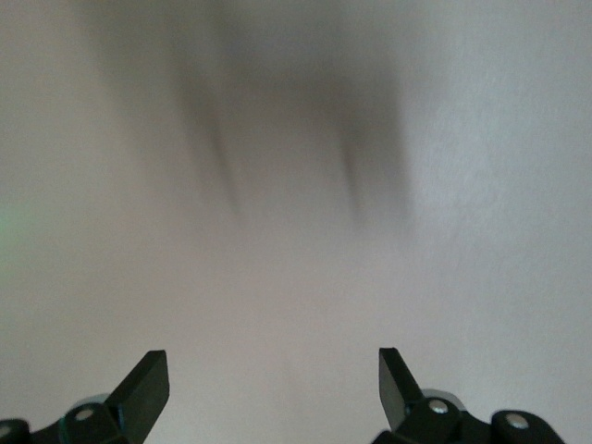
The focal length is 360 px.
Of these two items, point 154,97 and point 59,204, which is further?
point 59,204

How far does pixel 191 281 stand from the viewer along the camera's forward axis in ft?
1.080

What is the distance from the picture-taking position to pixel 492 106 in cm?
22.0

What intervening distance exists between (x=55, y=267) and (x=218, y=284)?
0.190 meters

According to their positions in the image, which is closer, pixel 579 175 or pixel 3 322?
pixel 579 175

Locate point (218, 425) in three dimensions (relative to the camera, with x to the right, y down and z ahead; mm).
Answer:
(-87, 220, 388)

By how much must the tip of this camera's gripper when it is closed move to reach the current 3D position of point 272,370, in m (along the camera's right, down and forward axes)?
(-0.014, 0.081, 0.177)

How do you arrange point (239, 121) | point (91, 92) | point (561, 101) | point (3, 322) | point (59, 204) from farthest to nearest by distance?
point (3, 322)
point (59, 204)
point (91, 92)
point (239, 121)
point (561, 101)

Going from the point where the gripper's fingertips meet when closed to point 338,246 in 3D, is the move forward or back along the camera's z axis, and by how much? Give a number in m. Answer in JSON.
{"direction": "forward", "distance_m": 0.116}

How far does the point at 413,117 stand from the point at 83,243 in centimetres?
32.2

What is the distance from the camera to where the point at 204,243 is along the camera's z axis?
0.310 meters

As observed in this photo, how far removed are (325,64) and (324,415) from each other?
311 mm

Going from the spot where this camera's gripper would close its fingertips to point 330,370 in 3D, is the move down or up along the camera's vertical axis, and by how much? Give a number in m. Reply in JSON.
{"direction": "down", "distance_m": 0.073}

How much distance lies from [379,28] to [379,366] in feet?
0.645

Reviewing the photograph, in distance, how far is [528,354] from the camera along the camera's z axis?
0.884 ft

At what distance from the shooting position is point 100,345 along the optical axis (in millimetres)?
394

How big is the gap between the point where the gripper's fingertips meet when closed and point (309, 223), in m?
0.131

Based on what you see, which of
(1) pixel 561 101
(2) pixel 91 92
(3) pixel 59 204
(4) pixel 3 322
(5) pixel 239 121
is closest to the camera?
(1) pixel 561 101

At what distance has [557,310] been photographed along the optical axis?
0.829 feet

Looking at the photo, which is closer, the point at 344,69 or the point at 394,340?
the point at 344,69

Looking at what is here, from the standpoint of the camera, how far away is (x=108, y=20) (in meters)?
0.265

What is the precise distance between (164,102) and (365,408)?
0.316 metres

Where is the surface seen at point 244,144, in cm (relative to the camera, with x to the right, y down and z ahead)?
(-4.1, -5.9, 27.0)

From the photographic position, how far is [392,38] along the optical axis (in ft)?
0.728

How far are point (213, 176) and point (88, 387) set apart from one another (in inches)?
12.96

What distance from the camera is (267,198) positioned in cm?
28.1

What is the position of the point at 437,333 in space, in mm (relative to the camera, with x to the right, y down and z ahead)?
(111, 87, 283)
